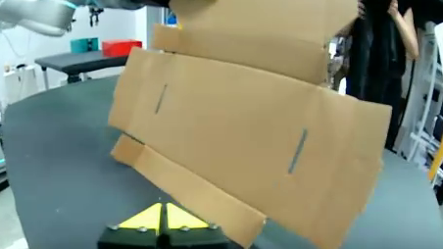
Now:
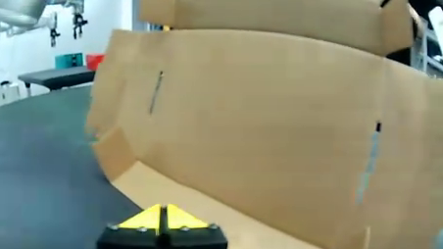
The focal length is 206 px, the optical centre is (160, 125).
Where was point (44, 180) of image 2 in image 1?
[81, 165]
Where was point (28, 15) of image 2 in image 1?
[58, 27]
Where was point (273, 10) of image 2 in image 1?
[241, 62]
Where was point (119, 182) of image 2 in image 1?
[136, 165]
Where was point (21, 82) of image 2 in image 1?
[37, 66]
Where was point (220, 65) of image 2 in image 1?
[200, 99]
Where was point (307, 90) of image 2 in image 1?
[248, 124]
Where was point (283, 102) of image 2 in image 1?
[233, 129]
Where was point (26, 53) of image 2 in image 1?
[42, 37]
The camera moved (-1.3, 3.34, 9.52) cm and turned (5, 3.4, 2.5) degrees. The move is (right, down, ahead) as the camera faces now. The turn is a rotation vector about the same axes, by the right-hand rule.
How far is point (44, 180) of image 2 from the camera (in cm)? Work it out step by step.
In image 1: (81, 165)
Lens distortion: too large to triangulate
Depth by eye ~ 18.7 cm
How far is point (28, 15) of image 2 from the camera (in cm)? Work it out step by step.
In image 1: (58, 27)
Lens distortion: too large to triangulate
Depth by eye ~ 28.0 cm
